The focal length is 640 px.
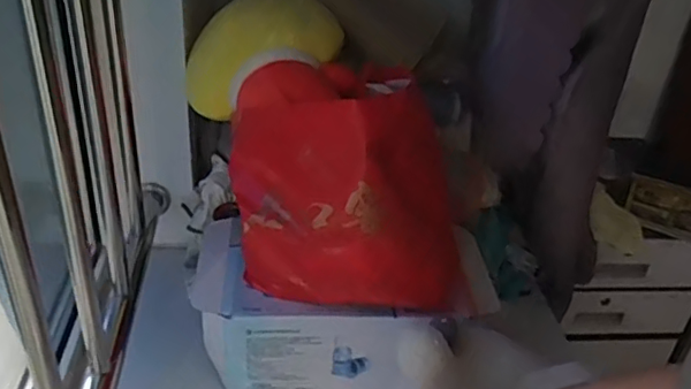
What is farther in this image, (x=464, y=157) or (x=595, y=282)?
(x=595, y=282)

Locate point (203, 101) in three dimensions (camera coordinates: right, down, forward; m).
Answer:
(-0.202, -0.132, 0.910)

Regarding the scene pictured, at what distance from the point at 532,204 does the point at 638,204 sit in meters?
0.33

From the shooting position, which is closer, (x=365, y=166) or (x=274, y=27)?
(x=365, y=166)

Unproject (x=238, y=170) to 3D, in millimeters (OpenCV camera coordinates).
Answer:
(-135, -30, 814)

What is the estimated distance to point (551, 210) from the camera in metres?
1.11

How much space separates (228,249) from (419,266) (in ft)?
0.96

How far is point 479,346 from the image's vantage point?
726 mm

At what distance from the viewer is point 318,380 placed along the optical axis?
82.8 centimetres

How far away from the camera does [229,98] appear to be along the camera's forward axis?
2.909 feet

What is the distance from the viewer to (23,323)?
50.6 centimetres

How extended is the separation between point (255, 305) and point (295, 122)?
24.1 cm

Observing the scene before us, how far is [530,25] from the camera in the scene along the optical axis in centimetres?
88.9

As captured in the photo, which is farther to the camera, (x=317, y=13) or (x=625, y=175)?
(x=625, y=175)

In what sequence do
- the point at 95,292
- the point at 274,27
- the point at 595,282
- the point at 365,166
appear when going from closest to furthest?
the point at 365,166 → the point at 95,292 → the point at 274,27 → the point at 595,282

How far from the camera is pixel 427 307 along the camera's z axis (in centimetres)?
80.0

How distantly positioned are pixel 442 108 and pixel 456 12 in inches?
15.81

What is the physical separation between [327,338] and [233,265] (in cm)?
16.8

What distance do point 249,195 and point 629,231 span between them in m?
0.79

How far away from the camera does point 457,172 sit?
1.08 m

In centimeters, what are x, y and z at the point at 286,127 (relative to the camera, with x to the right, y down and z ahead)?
(-7.0, -7.9, 75.5)

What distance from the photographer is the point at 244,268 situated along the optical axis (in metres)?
0.86

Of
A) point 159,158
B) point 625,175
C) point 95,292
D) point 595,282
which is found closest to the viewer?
point 95,292
